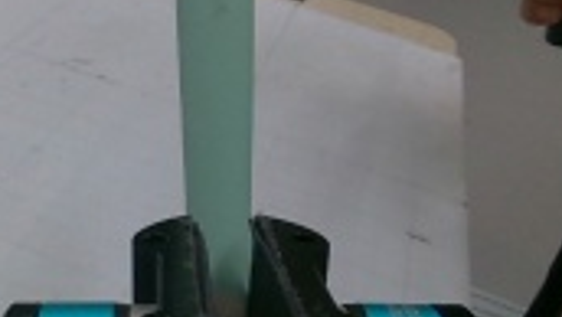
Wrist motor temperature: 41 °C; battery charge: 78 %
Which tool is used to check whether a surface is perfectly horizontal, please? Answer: A spirit level.
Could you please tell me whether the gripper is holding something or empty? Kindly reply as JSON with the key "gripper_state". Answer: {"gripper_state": "holding something"}
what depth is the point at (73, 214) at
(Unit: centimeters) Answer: 27.3cm
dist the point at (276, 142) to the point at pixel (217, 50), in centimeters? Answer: 25.2cm
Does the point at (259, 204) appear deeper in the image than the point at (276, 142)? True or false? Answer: false
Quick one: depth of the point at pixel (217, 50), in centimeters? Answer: 11.3cm
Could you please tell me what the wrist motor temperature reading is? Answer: It is 41 °C.
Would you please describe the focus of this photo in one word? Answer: Blurry
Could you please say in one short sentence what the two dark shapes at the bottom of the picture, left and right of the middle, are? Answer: They are the black fingers of the gripper.
